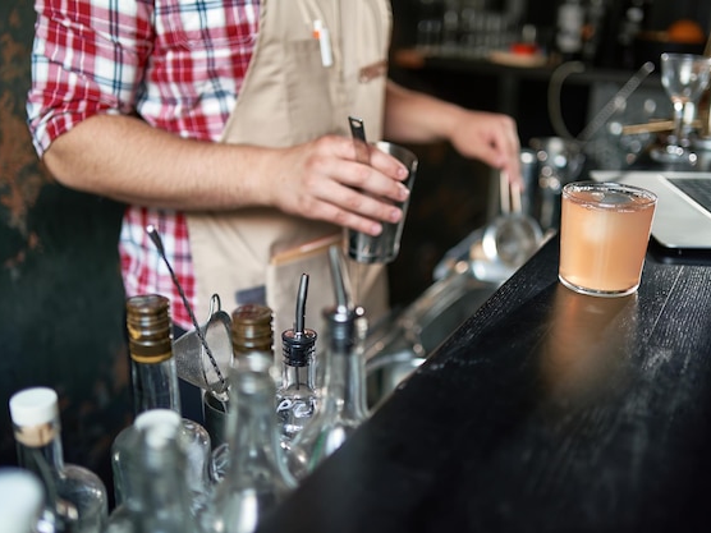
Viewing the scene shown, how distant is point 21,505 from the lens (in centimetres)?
42

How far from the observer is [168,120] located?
4.05 feet

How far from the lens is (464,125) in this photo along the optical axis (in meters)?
1.57

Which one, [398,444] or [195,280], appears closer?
[398,444]

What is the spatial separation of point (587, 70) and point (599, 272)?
9.18ft

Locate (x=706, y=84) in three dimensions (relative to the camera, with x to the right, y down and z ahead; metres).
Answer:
(0.71, -0.37, 1.63)

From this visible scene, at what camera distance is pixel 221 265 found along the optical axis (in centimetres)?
128

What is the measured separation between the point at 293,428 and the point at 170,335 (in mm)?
144

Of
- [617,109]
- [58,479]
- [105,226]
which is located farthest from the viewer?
[617,109]

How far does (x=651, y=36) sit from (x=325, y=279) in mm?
2497

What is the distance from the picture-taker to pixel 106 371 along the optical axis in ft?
5.77

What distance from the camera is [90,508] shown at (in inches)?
22.1

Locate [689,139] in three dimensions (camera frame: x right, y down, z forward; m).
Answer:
(0.70, -0.26, 1.67)

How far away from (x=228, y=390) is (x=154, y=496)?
21 cm

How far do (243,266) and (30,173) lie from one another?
1.73 feet

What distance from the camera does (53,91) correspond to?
112 centimetres

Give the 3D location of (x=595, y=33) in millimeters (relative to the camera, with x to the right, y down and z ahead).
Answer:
(1052, -1021, 3538)

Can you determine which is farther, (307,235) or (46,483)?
(307,235)

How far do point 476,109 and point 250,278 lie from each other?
284 cm

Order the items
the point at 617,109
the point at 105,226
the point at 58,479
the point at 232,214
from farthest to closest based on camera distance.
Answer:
1. the point at 617,109
2. the point at 105,226
3. the point at 232,214
4. the point at 58,479

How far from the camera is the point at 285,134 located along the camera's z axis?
126 cm

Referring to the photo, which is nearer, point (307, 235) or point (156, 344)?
point (156, 344)

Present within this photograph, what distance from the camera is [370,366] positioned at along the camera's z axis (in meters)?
1.57
